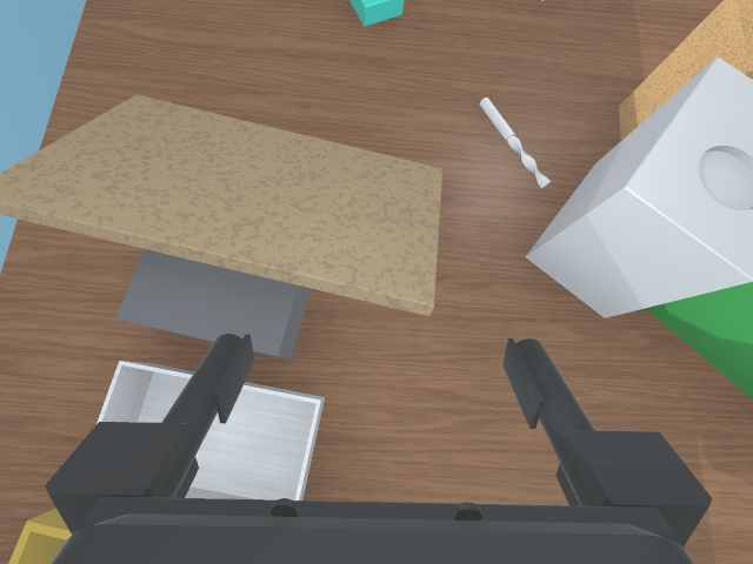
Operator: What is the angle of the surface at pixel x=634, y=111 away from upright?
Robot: 0 deg
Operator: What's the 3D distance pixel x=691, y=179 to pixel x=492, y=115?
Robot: 12 centimeters
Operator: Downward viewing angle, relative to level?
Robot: 75 deg
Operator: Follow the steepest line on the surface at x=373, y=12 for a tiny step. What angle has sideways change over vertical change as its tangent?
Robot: 0 deg
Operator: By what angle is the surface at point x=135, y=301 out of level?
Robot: 0 deg
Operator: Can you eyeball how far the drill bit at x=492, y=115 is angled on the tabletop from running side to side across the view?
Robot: 59 deg
